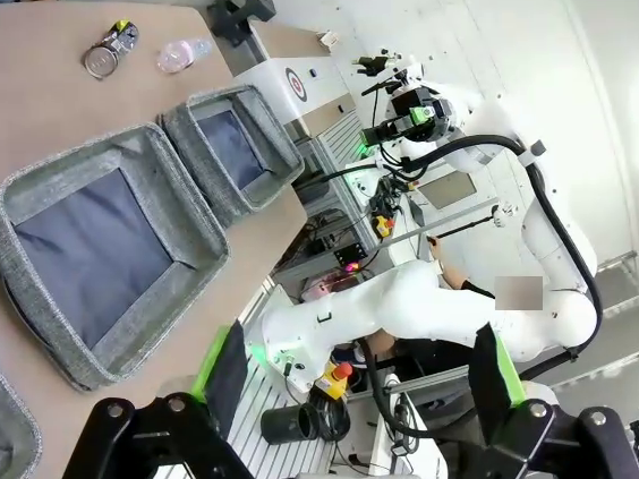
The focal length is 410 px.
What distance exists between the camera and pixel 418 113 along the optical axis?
0.610 metres

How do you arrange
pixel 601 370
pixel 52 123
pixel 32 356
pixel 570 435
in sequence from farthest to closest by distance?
pixel 601 370 > pixel 52 123 > pixel 32 356 > pixel 570 435

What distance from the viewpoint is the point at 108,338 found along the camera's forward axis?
1.372 ft

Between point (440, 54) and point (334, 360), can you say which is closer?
point (334, 360)

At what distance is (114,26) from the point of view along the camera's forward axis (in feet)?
1.774

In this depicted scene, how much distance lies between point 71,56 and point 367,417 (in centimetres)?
118.3

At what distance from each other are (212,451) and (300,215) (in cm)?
90.8

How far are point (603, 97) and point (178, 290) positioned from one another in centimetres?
347.0

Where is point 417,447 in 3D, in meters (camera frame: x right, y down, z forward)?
(0.301, 0.657, 1.158)

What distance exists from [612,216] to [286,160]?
134.87 inches

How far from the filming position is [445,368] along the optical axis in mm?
2482

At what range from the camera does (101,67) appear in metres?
0.512

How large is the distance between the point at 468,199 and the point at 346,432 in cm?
258.9

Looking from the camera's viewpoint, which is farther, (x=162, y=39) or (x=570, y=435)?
(x=162, y=39)

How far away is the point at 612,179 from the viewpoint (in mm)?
2887

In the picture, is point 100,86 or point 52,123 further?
point 100,86

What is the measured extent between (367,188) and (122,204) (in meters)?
1.520

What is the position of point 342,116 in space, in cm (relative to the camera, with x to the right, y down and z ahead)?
(13.0, -70.8, 229.1)

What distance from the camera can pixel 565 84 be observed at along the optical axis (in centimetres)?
271.6

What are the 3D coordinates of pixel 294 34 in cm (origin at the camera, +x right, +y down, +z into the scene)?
(-14.8, -111.5, 205.6)

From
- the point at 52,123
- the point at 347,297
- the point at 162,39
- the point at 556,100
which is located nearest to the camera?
the point at 52,123

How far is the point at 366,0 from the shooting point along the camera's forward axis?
9.577 feet

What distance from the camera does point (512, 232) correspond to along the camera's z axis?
3.346 metres
